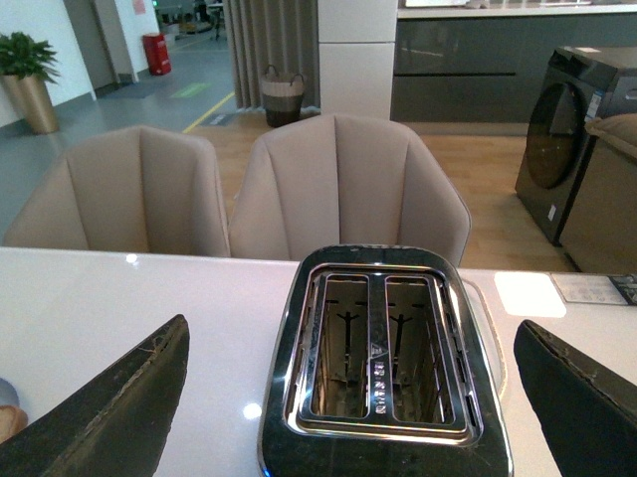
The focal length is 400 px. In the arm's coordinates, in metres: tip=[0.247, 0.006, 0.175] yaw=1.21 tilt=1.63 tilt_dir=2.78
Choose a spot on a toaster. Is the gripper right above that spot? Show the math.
Toaster: at (289, 397)
Where the gripper would land: below the image
Gap right in the image ≈ -0.033 m
Gap up in the image ≈ 0.104 m
Image right, in the arm's axes = (cos(yaw), sin(yaw)) = (cos(1.21), sin(1.21)) = (0.353, 0.936)
Image up, in the arm's axes = (-sin(yaw), cos(yaw)) = (-0.936, 0.353)
Move = gap right · image right + gap up · image up = -0.033 · (0.353, 0.936) + 0.104 · (-0.936, 0.353) = (-0.109, 0.006) m
Target = tip + move = (0.247, 0.006) + (-0.109, 0.006) = (0.138, 0.012) m
Length of the move = √((-0.109)² + 0.006²) = 0.109 m
Lined up (within 0.02 m)? 0.109 ≥ 0.02, so no
